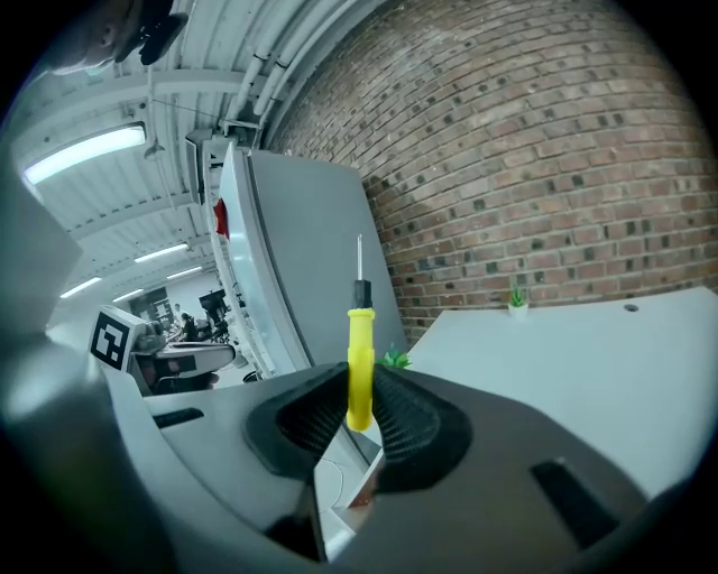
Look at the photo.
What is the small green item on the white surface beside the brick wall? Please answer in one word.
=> Plant
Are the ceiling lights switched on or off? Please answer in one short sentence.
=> The ceiling lights are switched on.
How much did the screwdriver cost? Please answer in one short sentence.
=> The price of the screwdriver cannot be determined from the photo.
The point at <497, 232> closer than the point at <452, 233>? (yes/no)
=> Yes.
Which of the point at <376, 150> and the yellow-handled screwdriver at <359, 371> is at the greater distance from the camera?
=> The point at <376, 150>.
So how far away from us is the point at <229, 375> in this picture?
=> Approximately 215.5cm.
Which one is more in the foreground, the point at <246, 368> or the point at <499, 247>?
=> The point at <499, 247>.
